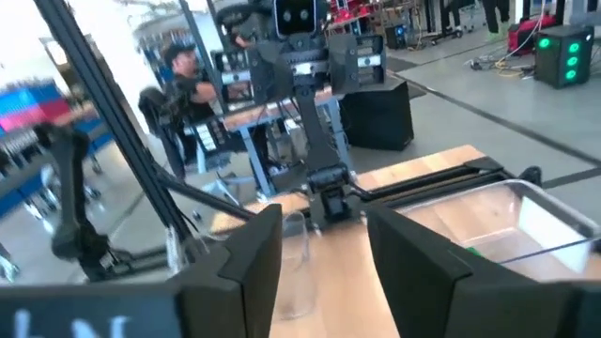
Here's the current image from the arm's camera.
How far is the spot at (425,210) located from the spot at (526,41) in metres? Return JSON.
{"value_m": 4.265}

Now find how far the spot at (421,165) is from the spot at (345,308). Report lengths in metres. Return JSON.
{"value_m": 0.447}

What is the Euclidean distance between the spot at (269,113) and the spot at (459,152) in metres? Return JSON.
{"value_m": 1.224}

Of the spot at (526,41) and the spot at (459,152), which is a longer way from the camera? Return JSON.
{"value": "spot at (526,41)"}

What's the distance to the spot at (269,113) from the camera position in metres? Return JSON.
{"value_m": 1.816}

If I'm looking through this camera, how far away is the spot at (421,165) in metres? Return JSON.
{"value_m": 0.782}

how far behind the spot at (380,42), depth-wise, is the spot at (345,308) in metres? Return JSON.
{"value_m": 0.124}

